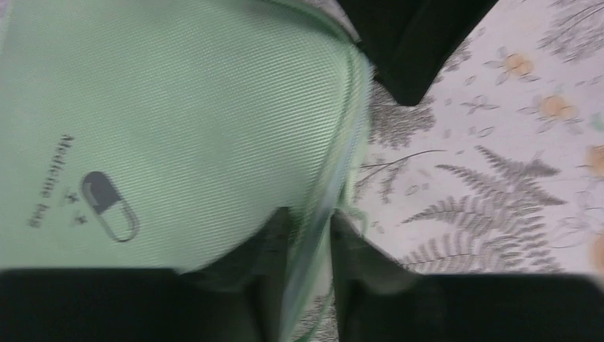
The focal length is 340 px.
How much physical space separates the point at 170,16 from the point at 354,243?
14.0cm

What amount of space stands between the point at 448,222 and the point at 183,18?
0.193m

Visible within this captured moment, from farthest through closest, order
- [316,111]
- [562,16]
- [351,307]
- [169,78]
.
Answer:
1. [562,16]
2. [169,78]
3. [316,111]
4. [351,307]

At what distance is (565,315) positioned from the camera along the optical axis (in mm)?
31

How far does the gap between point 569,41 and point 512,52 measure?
0.033 m

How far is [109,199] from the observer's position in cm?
17.0

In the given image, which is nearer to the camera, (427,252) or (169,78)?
(169,78)

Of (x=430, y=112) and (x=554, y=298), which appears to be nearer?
(x=554, y=298)

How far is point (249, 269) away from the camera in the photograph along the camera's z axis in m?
0.080

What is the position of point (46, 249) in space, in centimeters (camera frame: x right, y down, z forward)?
(-13.5, 4.2, 18.1)

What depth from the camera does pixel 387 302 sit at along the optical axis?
0.043m

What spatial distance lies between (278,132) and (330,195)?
0.116 feet

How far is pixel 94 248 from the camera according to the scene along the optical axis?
0.565 ft

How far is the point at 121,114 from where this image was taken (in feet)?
0.554

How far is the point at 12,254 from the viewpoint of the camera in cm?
18.8

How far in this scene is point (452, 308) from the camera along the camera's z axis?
0.104ft

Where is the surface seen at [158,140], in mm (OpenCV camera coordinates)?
(-68, -14, 163)

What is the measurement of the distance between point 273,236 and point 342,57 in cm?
8.0

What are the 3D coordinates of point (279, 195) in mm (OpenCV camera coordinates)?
(-9, 11, 145)

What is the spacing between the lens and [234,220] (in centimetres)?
15.1

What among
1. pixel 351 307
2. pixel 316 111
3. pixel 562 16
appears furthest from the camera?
pixel 562 16

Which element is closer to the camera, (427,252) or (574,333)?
(574,333)

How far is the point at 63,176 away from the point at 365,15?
6.61 inches
